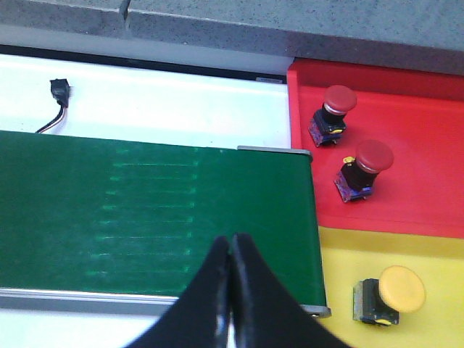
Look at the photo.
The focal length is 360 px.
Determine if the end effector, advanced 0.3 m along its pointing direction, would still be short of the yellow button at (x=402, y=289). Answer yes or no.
no

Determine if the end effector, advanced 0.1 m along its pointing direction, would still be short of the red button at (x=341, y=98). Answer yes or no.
yes

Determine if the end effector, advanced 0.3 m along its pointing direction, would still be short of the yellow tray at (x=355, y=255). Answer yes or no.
no

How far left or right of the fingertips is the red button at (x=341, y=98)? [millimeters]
121 mm to the right

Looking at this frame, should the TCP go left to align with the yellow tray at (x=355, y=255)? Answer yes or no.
no

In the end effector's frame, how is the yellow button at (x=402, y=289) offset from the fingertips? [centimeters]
13.7 cm to the right, 12.7 cm down and 14.3 cm forward

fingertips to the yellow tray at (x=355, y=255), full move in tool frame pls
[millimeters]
130 mm to the right, 154 mm down and 230 mm forward

